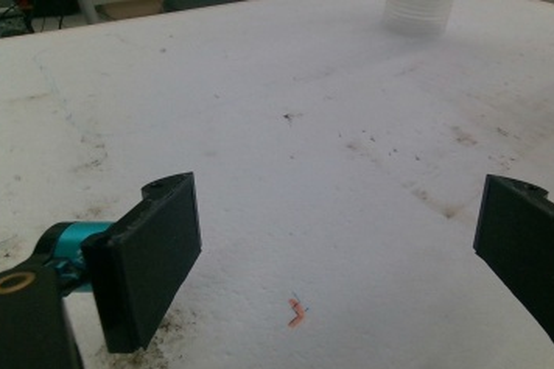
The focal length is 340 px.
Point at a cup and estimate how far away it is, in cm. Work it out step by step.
Position in the image: (414, 17)
Endpoints: (385, 17), (447, 17)
Apparent size = 447 - 385 = 62 px
Actual size ~ 6.5 cm
Distance from the camera = focal length * actual size / apparent size = 340 * 6.5 / 62 = 35.6 cm
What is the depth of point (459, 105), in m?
0.256
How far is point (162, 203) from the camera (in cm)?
7.9
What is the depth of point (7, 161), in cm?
18.5
